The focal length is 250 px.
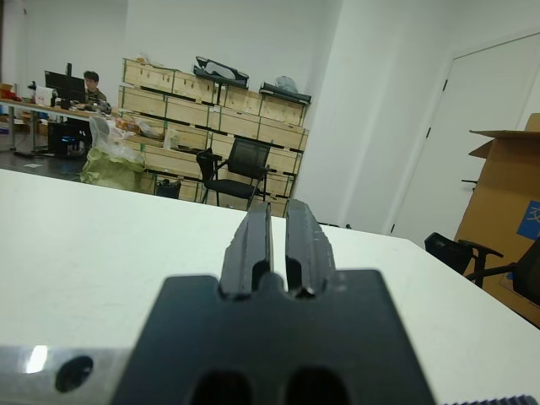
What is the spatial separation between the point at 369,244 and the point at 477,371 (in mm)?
334

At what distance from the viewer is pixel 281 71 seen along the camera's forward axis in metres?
2.724

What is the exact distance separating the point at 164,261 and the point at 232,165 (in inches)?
82.91

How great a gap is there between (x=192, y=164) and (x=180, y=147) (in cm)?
26.7

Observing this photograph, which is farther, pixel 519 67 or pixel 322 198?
pixel 322 198

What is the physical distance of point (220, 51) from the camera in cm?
265.3

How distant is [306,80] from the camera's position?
2.751m

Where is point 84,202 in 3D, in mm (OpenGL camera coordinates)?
(-352, 24, -450)

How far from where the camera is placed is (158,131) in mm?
2508

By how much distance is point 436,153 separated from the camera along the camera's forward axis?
2162mm

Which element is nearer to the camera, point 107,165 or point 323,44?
point 107,165

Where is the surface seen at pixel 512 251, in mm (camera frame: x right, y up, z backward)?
(1215, -185, -1281)

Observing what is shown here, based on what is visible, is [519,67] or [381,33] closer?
[519,67]

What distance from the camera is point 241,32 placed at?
102.65 inches

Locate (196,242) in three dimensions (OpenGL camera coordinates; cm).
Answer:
(-13.2, -4.2, -39.8)

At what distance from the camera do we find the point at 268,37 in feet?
8.628

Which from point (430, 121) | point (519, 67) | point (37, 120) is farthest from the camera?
point (37, 120)

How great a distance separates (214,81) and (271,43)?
0.807 metres

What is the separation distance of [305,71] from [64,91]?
2.707 m

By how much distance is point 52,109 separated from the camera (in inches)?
98.83

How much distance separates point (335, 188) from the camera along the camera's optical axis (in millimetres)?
2540

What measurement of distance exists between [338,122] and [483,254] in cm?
169.6

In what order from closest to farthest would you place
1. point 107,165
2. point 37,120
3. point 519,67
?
point 519,67 < point 107,165 < point 37,120
